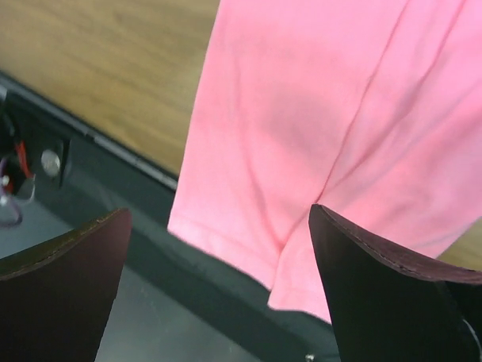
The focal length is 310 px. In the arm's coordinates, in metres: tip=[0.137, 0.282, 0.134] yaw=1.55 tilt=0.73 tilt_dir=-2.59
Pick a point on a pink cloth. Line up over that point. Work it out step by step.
Pink cloth: pixel (338, 102)
Where the gripper would land: (286, 161)
Error right in the picture ≈ 0.036 m
Error up in the picture ≈ 0.046 m
Picture right, in the arm's axes = (cos(yaw), sin(yaw)) = (cos(1.55), sin(1.55)) = (0.021, 1.000)
Picture up, in the arm's axes = (-sin(yaw), cos(yaw)) = (-1.000, 0.021)
Move = error right × picture right + error up × picture up = 0.036 × (0.021, 1.000) + 0.046 × (-1.000, 0.021) = (-0.045, 0.037) m
Goal = tip + move = (0.137, 0.282) + (-0.045, 0.037) = (0.092, 0.319) m
Length of the move = √((-0.045)² + 0.037²) = 0.058 m
Lined up to begin with (within 0.02 m)? 0.058 ≥ 0.02, so no
